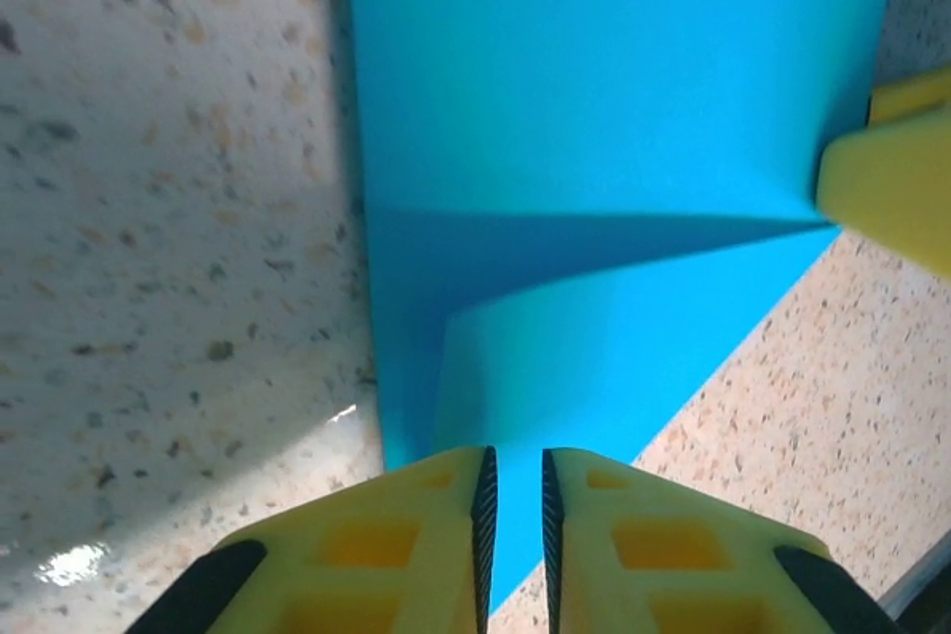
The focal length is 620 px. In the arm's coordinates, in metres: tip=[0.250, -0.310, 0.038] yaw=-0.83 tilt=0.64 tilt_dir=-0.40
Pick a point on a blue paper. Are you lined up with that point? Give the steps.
Blue paper: pixel (611, 59)
Where the gripper would land if it went straight down: (453, 422)
Offset right in the image: about 0.026 m
Offset up in the image: about 0.062 m
Image right, in the arm's axes = (cos(yaw), sin(yaw)) = (cos(-0.83), sin(-0.83)) = (0.675, -0.738)
Image up, in the arm's axes = (-sin(yaw), cos(yaw)) = (0.738, 0.675)
Move = offset right * image right + offset up * image up = 0.026 * (0.675, -0.738) + 0.062 * (0.738, 0.675) = (0.063, 0.023) m
Target = tip + move = (0.250, -0.310) + (0.063, 0.023) = (0.313, -0.287) m
Distance to move = sqrt(0.063^2 + 0.023^2) = 0.067 m
Lined up (within 0.02 m)? 0.067 >= 0.02, so no
